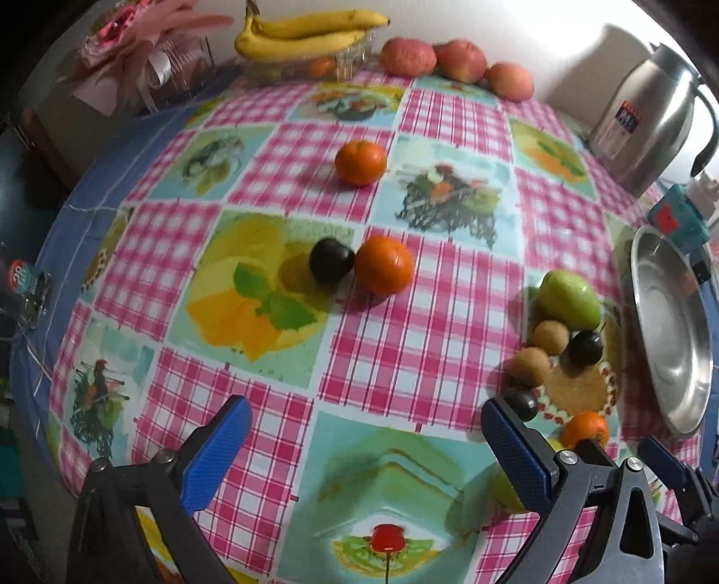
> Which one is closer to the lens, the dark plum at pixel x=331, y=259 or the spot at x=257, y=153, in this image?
The dark plum at pixel x=331, y=259, it seems.
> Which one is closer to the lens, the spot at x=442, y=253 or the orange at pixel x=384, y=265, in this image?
The orange at pixel x=384, y=265, it seems.
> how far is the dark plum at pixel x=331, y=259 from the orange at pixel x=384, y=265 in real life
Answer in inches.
Around 1.3 inches.
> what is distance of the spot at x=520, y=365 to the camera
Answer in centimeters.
Estimated at 14.5 centimeters.
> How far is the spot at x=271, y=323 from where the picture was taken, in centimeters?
16.9 centimeters, roughly.
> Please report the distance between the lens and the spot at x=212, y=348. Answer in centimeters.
The camera is 16.3 centimeters from the spot at x=212, y=348.
